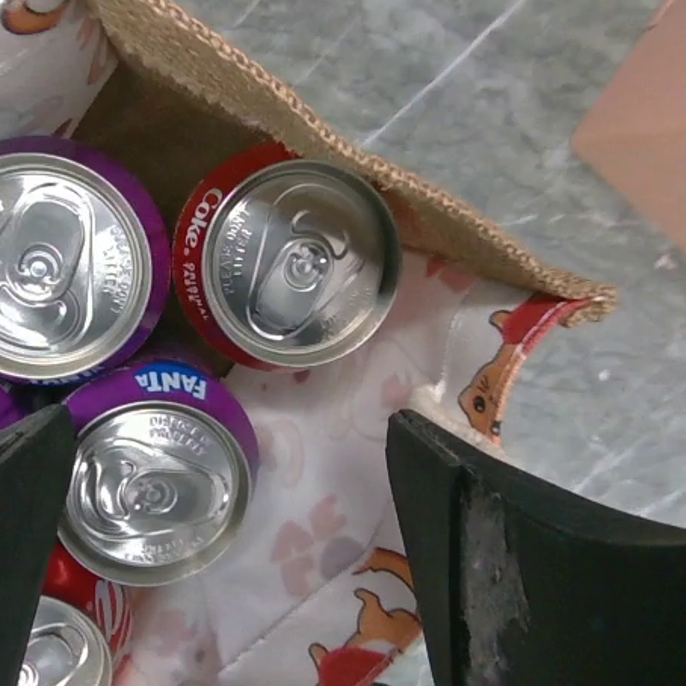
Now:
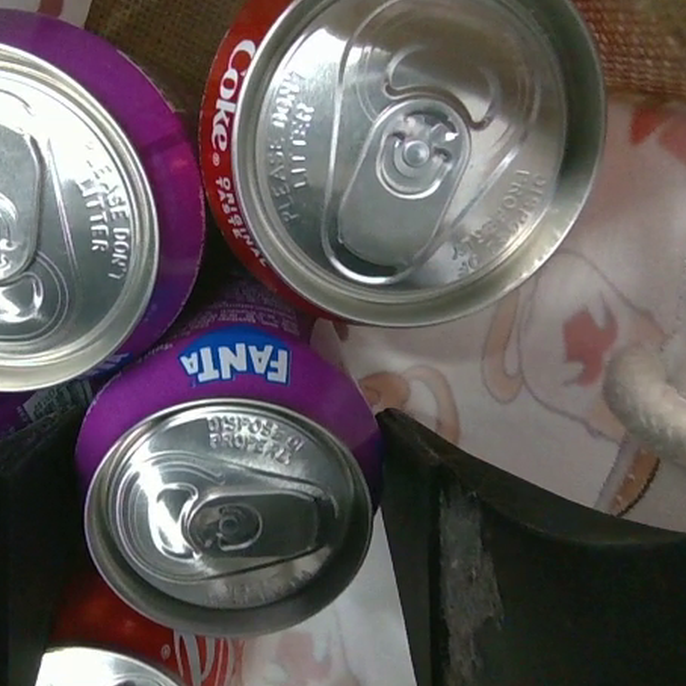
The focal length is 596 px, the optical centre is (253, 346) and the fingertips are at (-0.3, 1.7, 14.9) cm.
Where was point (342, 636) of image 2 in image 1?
[206, 605]
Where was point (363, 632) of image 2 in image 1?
[222, 601]
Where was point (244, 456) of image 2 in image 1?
[170, 446]
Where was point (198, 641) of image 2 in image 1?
[111, 602]
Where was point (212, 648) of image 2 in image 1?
[120, 611]
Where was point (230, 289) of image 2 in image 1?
[162, 340]
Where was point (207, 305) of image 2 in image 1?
[147, 348]
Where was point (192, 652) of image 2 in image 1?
[107, 610]
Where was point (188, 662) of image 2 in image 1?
[103, 618]
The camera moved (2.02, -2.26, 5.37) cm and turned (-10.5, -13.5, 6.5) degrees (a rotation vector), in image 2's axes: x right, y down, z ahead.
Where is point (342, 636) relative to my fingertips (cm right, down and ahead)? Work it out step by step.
Match in image 1: (206, 605)
Lens distortion: small
Without the rotation = (206, 605) rotated by (10.5, 13.5, -6.5) degrees = (368, 482)
Disparity in y = 482 - 636 = -154 px
Pixels from centre = 482 - 346 = 136 px
Depth = (focal length * move down - pixels from centre * move ahead) / disparity = (596 * (-2.26) - 136 * 5.37) / (-154) = (-1346.96 - 730.32) / (-154) = -2077.28 / (-154) = 13.5 cm
Right of the camera = (x - centre x) * depth / focal length = (342 - 253) * 13.5 / 596 = 2.0 cm
Down from the camera = (y - centre y) * depth / focal length = (636 - 346) * 13.5 / 596 = 6.6 cm
Offset = (right, down, depth) - fingertips = (2.0, 6.6, 13.5) - (-0.3, 1.7, 14.9) = (2.3, 4.9, -1.4) cm
Between the fingers? no
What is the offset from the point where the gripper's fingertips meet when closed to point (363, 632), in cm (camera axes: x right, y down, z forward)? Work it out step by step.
Match in image 1: (222, 601)
Lens distortion: small
Without the rotation = (222, 601) rotated by (10.5, 13.5, -6.5) degrees = (384, 477)
Disparity in y = 477 - 632 = -155 px
Pixels from centre = 477 - 346 = 131 px
Depth = (focal length * move down - pixels from centre * move ahead) / disparity = (596 * (-2.26) - 131 * 5.37) / (-155) = (-1346.96 - 703.47) / (-155) = -2050.43 / (-155) = 13.2 cm
Right of the camera = (x - centre x) * depth / focal length = (363 - 253) * 13.2 / 596 = 2.4 cm
Down from the camera = (y - centre y) * depth / focal length = (632 - 346) * 13.2 / 596 = 6.3 cm
Offset = (right, down, depth) - fingertips = (2.4, 6.3, 13.2) - (-0.3, 1.7, 14.9) = (2.7, 4.6, -1.7) cm
Between the fingers? maybe
